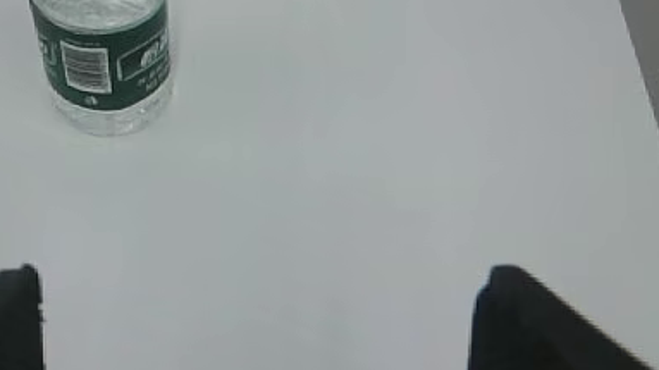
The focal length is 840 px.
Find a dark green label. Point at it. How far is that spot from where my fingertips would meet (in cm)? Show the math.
Where the fingertips would meet: at (254, 296), depth ≈ 12.1 cm
Dark green label: at (98, 71), depth ≈ 37.1 cm
Forward = object depth - fingertip depth = 37.1 - 12.1 = 25.0 cm
Right of the fingertips ≈ -7.1 cm
Down from the fingertips ≈ -4.6 cm
Distance = sqrt(forward^2 + right^2 + down^2) = sqrt(25.0^2 + (-7.1)^2 + (-4.6)^2) = 26.4 cm
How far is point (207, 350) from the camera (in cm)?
35.5
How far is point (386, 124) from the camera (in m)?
0.440
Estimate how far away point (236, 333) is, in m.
0.360
